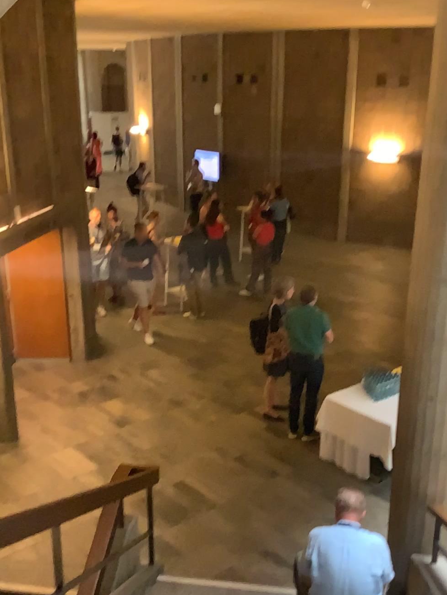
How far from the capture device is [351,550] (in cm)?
428

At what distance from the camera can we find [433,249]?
4.68 meters

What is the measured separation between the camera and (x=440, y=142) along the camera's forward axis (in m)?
4.48

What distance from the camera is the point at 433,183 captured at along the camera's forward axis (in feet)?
15.0

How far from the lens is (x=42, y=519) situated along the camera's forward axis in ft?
10.9

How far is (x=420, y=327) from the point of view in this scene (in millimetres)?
4881

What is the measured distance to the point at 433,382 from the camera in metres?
4.91

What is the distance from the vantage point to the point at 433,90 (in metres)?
4.44

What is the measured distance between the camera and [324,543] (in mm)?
4339
